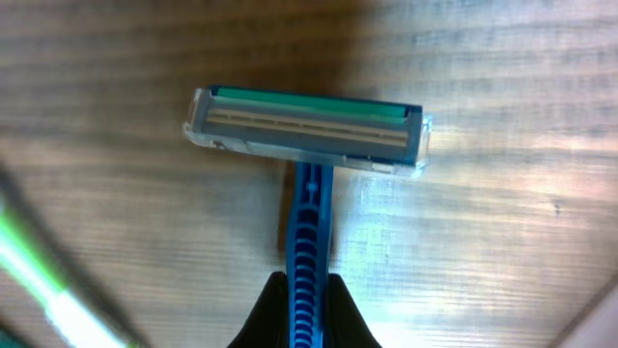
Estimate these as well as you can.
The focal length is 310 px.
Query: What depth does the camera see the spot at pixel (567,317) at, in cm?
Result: 11.4 cm.
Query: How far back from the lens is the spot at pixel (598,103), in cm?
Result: 7.0 cm.
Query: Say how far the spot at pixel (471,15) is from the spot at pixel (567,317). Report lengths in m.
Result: 0.117 m.
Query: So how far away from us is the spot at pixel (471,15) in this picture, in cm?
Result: 6.1 cm.
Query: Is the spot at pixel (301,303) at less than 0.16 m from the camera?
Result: Yes.
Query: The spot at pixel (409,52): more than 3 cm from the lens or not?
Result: Yes.
